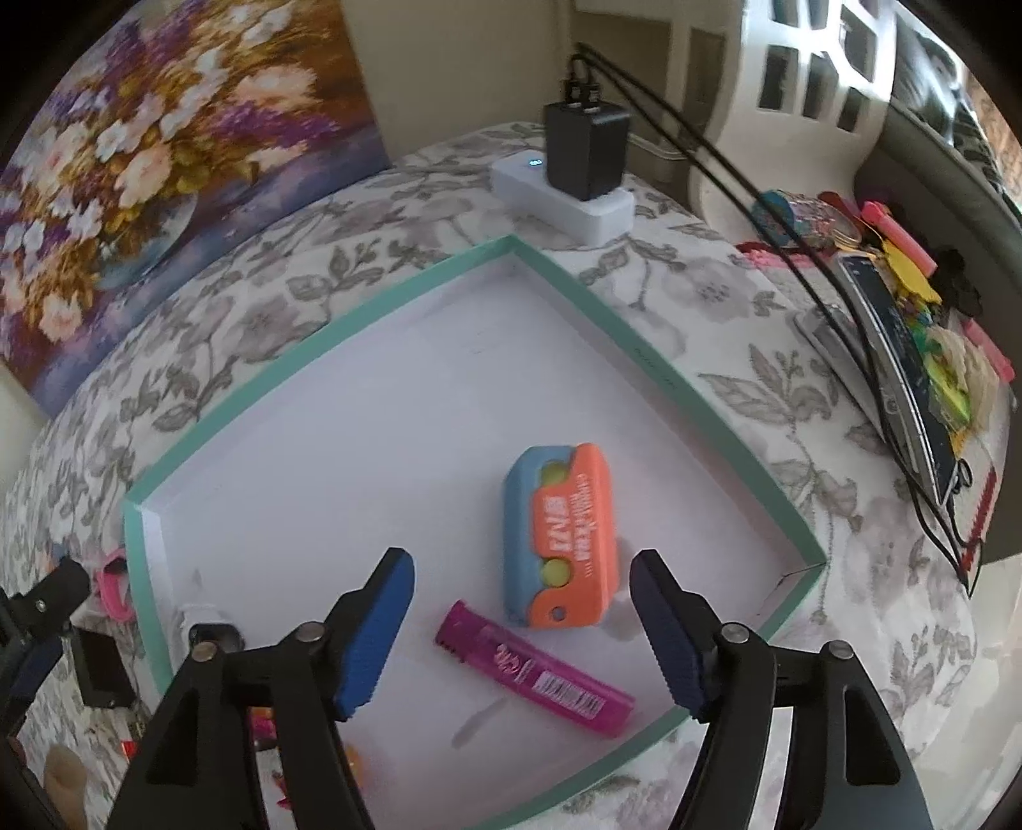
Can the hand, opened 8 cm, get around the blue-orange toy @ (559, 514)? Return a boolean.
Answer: True
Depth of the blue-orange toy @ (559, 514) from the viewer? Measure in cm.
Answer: 13.8 cm
